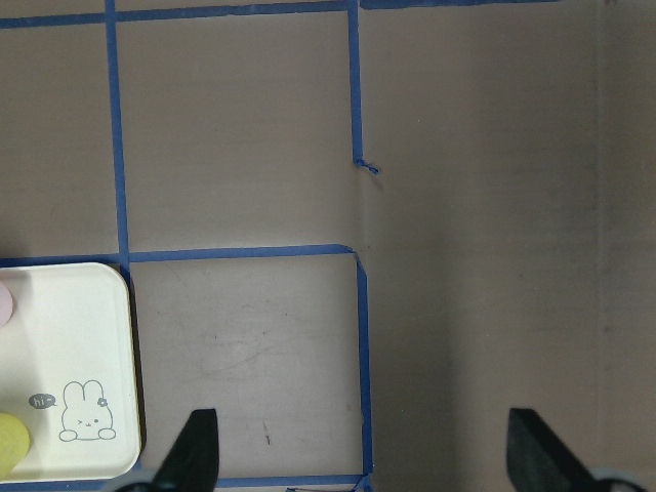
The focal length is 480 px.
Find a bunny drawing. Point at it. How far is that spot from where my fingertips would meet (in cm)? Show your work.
Where the fingertips would meet: pixel (367, 418), depth ≈ 16.0 cm
Bunny drawing: pixel (87, 420), depth ≈ 49.0 cm
Ahead = object depth - fingertip depth = 49.0 - 16.0 = 33.0 cm
Right of the fingertips ≈ -26.3 cm
Down from the fingertips ≈ 12.1 cm
Distance = √(ahead² + right² + down²) = √(33.0² + (-26.3)² + 12.1²) = 43.9 cm
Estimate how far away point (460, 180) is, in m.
0.473
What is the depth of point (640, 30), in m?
0.463
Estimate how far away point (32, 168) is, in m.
0.479
